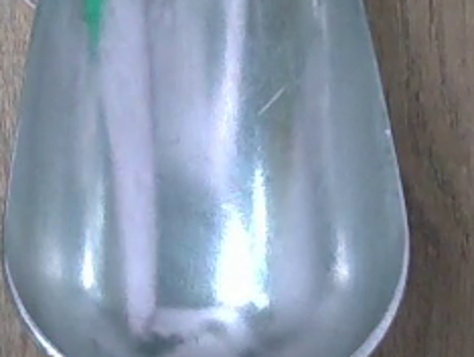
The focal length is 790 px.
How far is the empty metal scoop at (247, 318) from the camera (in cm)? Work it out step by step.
True span: about 4.9 cm
Edges: (25, 318), (391, 318)
Span in the image = 391 - 25 = 366 px
Distance from the camera = focal length * true span / span in the image = 790 * 4.9 / 366 = 10.6 cm
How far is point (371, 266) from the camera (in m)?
0.11
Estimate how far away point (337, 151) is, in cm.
11.5
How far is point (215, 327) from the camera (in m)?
0.10
